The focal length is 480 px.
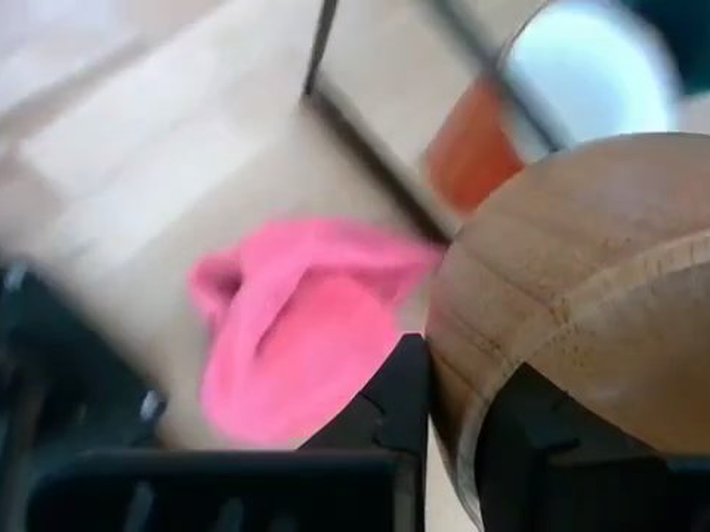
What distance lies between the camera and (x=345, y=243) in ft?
0.934

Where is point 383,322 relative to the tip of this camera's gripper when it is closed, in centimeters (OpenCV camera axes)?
(0.1, 1.6, 19.2)

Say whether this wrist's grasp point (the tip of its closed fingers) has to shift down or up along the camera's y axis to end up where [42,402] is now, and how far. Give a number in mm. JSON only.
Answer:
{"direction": "down", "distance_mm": 52}

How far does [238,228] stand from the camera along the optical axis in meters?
0.334

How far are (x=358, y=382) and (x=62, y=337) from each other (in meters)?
0.182

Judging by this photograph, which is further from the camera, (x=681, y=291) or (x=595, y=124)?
(x=595, y=124)

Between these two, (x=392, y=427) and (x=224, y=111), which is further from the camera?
(x=224, y=111)

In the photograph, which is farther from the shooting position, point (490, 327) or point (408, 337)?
point (408, 337)

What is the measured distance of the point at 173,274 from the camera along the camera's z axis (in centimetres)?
32.5

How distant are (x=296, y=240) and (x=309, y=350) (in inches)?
2.67

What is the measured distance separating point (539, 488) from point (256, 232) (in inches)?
11.92

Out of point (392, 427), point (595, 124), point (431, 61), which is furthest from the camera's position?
point (431, 61)

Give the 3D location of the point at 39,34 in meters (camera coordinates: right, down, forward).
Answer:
(-0.200, -0.147, 0.317)

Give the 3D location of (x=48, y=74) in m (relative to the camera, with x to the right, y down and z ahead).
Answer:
(-0.195, -0.122, 0.317)

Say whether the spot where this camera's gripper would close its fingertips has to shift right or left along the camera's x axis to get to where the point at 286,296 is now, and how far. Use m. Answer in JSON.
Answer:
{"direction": "left", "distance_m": 0.057}

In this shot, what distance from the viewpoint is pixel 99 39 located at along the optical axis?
0.324 meters

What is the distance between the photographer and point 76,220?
1.035 feet

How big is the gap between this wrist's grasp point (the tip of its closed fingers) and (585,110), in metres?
0.157

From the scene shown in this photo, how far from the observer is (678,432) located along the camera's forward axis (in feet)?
0.370

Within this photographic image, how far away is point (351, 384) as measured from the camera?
0.302m

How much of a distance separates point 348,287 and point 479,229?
204 millimetres

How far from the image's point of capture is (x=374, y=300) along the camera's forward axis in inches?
11.78

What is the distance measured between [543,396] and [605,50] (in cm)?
19.9

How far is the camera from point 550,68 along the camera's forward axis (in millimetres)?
204

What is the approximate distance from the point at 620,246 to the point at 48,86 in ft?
1.178

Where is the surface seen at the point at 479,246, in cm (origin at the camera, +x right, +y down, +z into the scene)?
(2.4, -0.4, 9.2)

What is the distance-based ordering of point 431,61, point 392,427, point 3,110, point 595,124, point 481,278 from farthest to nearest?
point 431,61 > point 3,110 > point 595,124 > point 481,278 > point 392,427
